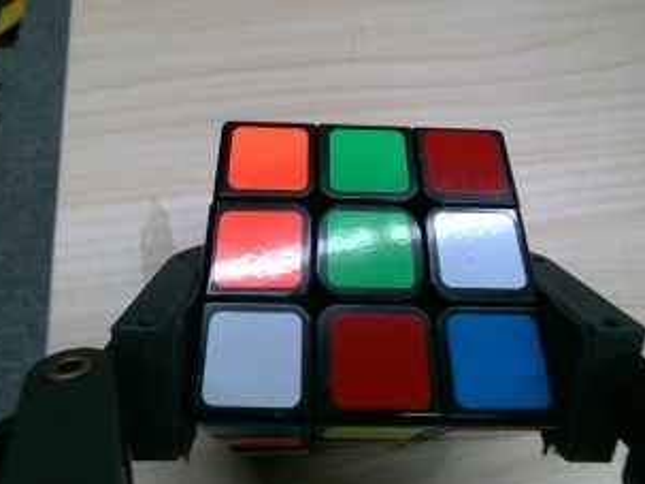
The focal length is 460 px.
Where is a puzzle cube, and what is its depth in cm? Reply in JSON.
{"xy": [367, 265], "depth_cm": 8.0}
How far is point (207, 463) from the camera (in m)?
0.115
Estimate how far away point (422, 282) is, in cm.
7.9
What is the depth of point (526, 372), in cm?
7.3
